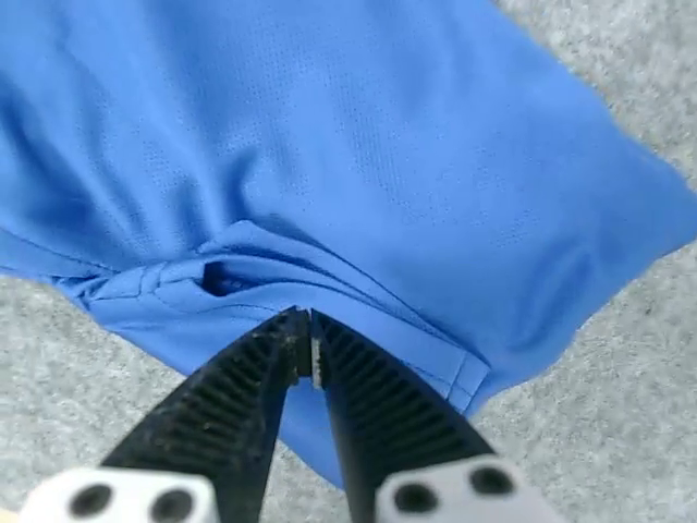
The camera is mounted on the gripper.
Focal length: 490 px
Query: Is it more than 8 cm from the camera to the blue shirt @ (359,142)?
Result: Yep.
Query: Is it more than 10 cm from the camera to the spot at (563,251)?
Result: Yep.
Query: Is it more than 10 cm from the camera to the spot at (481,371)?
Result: Yep.
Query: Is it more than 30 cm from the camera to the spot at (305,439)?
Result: Nope.
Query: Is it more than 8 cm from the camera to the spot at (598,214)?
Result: Yep.
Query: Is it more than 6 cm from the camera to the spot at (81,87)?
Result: Yep.
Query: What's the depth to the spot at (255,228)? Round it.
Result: 16 cm.
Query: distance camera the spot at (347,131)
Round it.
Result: 16 cm.
